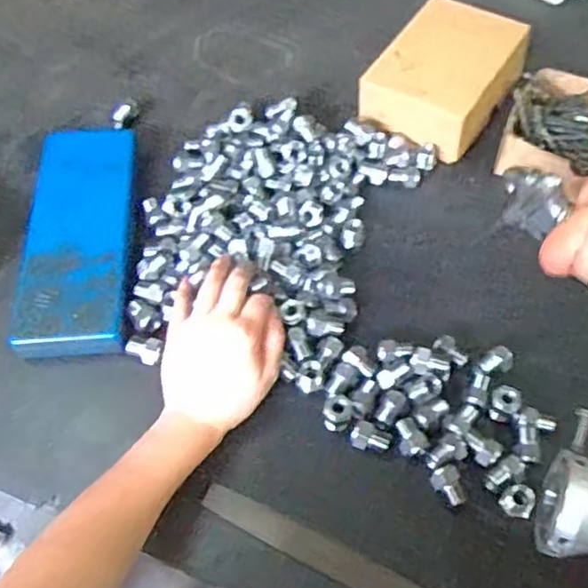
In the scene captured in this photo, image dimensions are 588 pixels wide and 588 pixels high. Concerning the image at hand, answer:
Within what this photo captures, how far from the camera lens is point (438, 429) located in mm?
496

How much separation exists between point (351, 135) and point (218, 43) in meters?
0.247

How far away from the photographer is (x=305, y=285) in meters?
0.574

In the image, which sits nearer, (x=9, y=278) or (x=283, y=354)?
(x=283, y=354)

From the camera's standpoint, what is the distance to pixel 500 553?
46.5 cm

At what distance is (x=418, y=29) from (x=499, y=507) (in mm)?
485

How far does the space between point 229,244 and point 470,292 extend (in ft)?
0.726

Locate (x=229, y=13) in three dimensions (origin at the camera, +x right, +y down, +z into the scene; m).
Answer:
(-0.078, -0.351, 0.835)

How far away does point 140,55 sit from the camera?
80.5 cm

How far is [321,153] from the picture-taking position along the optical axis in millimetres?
658

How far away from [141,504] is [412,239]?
33.0 centimetres

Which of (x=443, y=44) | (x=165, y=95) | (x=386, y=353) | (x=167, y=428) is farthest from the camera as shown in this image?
(x=165, y=95)

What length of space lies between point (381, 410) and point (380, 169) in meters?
0.266

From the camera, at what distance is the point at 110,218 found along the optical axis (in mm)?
601

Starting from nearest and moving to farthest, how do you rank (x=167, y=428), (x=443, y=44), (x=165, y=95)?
(x=167, y=428) → (x=443, y=44) → (x=165, y=95)

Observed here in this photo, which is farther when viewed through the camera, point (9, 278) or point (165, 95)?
point (165, 95)

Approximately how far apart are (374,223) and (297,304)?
125 millimetres

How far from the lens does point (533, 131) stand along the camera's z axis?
656mm

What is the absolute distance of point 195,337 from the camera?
1.642 feet

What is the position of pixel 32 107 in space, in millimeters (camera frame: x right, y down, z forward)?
(-296, -212, 766)

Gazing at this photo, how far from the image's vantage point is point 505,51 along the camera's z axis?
676mm

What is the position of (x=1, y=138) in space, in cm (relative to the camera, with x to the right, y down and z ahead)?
(-32.9, -17.5, 76.1)

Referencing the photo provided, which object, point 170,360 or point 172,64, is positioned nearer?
point 170,360
